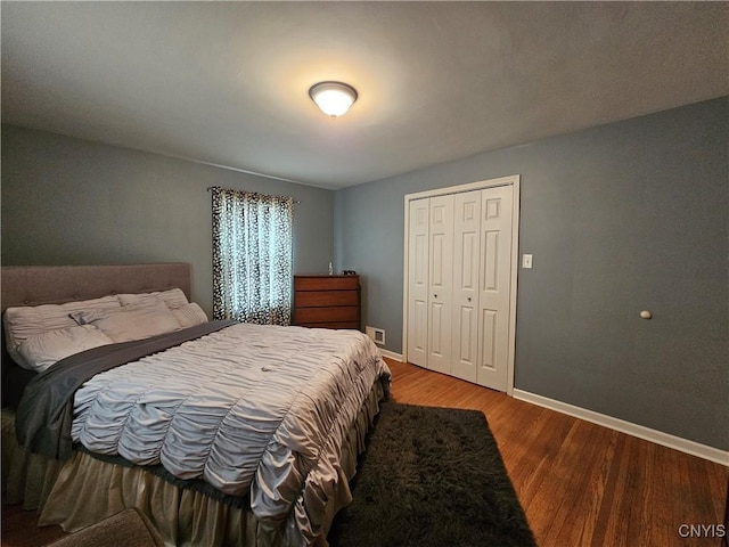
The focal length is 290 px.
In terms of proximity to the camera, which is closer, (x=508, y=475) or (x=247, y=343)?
(x=508, y=475)

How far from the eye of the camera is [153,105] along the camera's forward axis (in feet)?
6.31

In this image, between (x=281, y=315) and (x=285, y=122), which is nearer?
(x=285, y=122)

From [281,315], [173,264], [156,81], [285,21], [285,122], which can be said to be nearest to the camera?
[285,21]

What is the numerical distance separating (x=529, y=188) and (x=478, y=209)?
1.55 ft

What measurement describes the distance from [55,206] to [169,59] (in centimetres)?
177

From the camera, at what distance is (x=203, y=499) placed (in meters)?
1.23

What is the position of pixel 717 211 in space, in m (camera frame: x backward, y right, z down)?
(-1.80, 2.22, -0.39)

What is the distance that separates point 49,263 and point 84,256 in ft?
0.70

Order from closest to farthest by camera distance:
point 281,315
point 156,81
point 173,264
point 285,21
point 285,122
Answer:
point 285,21 < point 156,81 < point 285,122 < point 173,264 < point 281,315

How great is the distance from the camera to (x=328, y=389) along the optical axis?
4.81 ft

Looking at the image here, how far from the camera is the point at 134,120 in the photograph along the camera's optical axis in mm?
2129

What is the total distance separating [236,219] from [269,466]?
9.43 ft

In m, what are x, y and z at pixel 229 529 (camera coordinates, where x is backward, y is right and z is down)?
(-1.20, -0.57, 1.07)

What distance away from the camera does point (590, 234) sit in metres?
2.27

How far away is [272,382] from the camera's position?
1400 millimetres

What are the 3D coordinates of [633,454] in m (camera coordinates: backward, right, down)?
(-1.90, 1.79, 1.20)

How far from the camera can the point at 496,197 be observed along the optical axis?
279 cm

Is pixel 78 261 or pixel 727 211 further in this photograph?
pixel 78 261

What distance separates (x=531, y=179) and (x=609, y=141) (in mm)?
560

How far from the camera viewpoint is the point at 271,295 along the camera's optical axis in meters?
3.69

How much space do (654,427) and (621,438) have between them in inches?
8.7

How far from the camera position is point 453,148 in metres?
2.72
